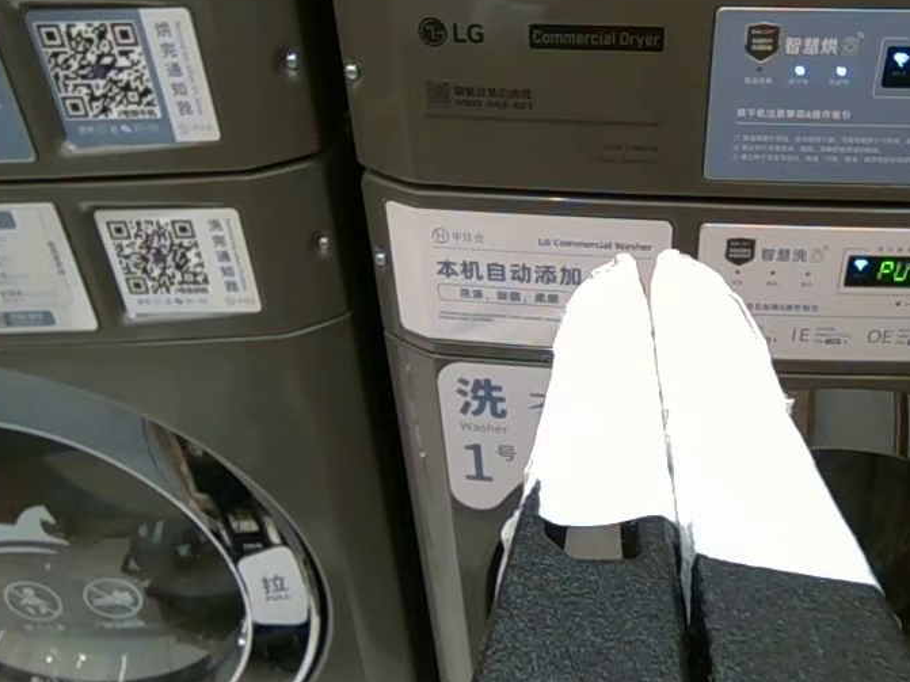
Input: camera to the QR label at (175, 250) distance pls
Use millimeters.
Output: About 623mm
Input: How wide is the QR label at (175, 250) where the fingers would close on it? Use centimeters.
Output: About 9.5cm
